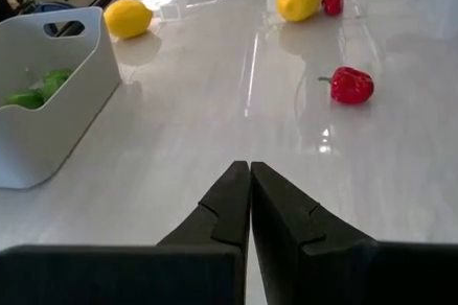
How far is the yellow lemon at (127, 14) from me, looking through this camera?
A. 26 inches
B. 18 inches
Answer:
B. 18 inches
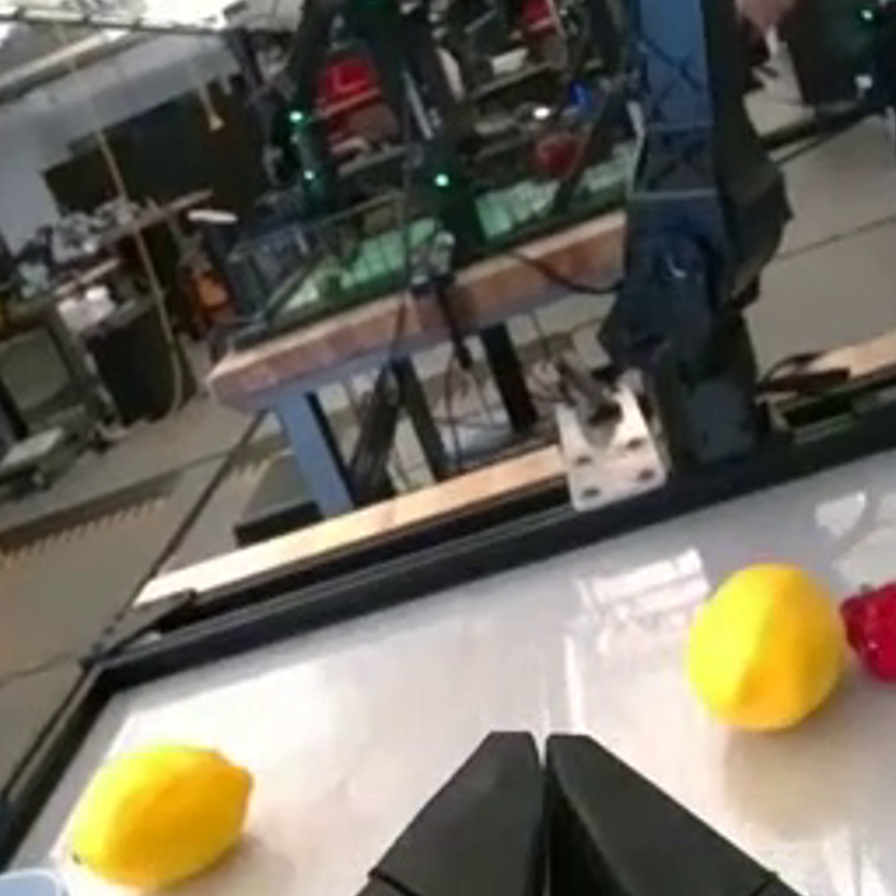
How far is the yellow fruit at (162, 810) from me, looking through this camera?
A. 6 inches
B. 17 inches
C. 10 inches
Answer:
B. 17 inches
